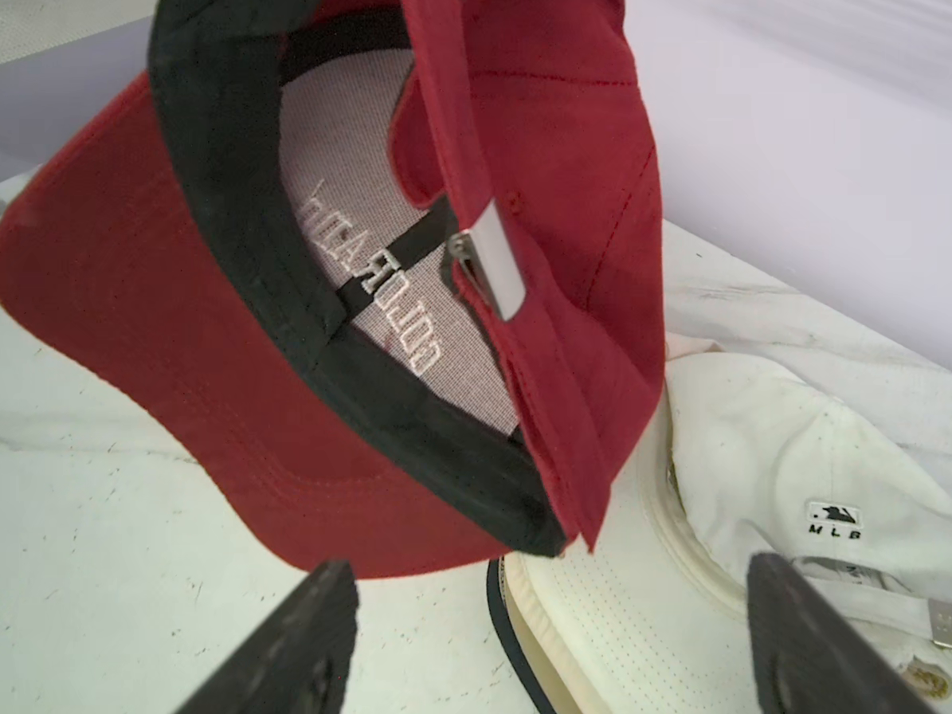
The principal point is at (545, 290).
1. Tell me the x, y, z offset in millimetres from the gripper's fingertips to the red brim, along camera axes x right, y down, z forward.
(-118, -51, 47)
